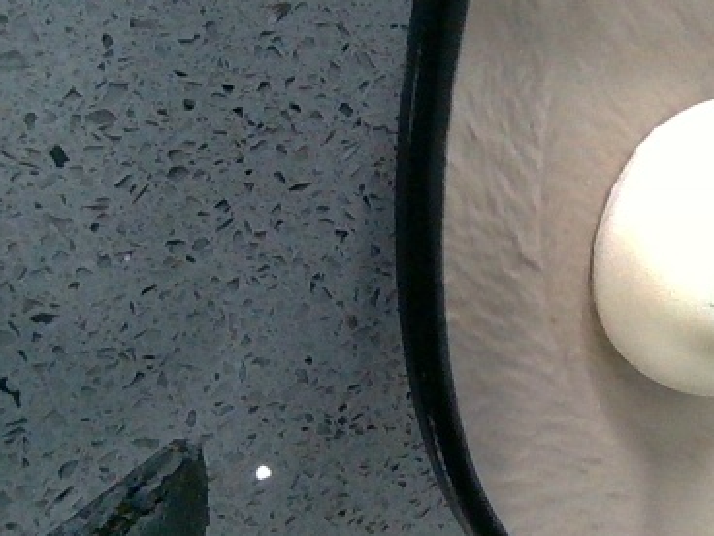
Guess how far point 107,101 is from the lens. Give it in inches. 4.3
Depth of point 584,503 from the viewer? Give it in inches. 5.3
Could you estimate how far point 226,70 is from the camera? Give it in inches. 4.6
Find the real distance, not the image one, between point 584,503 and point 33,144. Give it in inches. 4.1
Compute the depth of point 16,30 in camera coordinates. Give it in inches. 4.0
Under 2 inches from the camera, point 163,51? No.
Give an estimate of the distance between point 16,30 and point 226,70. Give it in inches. 1.1
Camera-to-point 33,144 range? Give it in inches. 4.2
